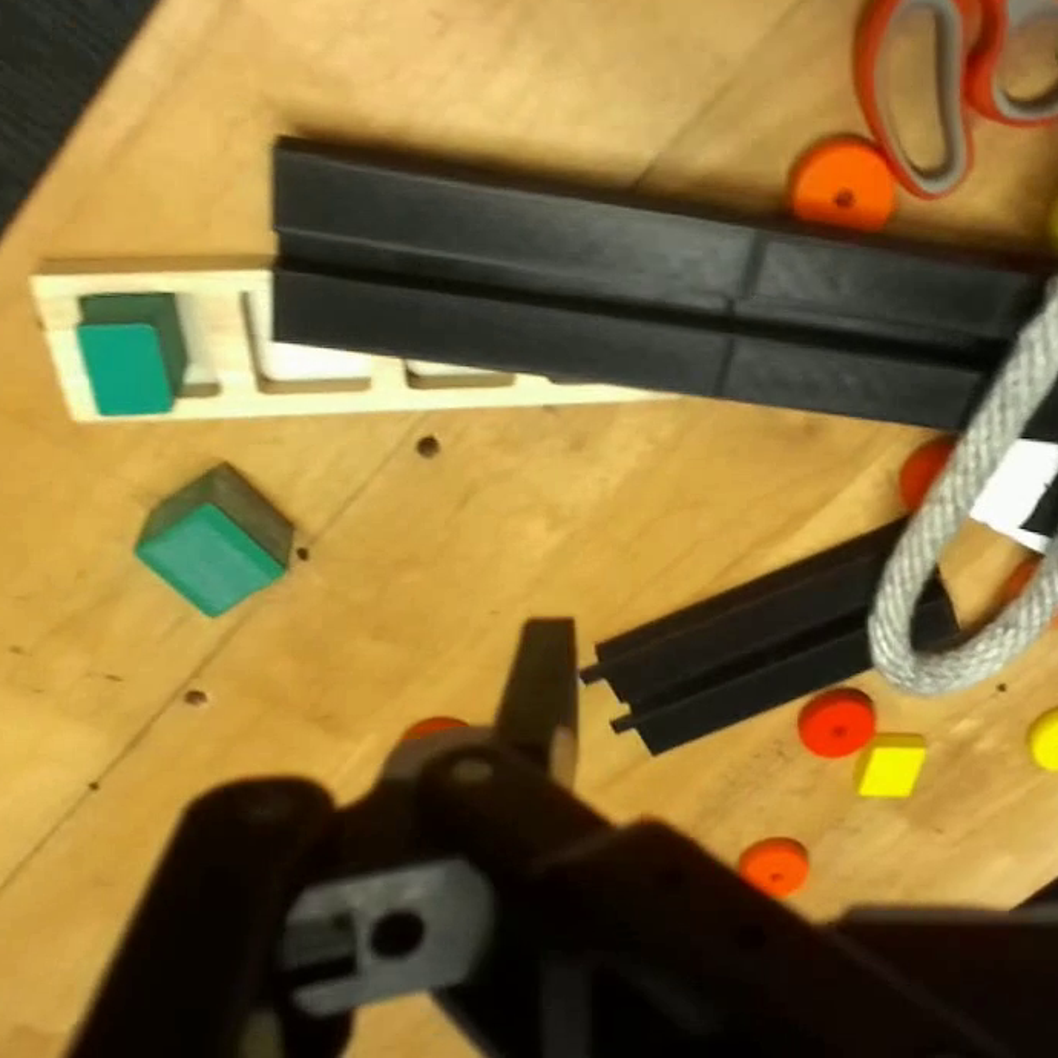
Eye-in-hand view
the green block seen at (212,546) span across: 45 millimetres
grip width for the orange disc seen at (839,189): 36 millimetres
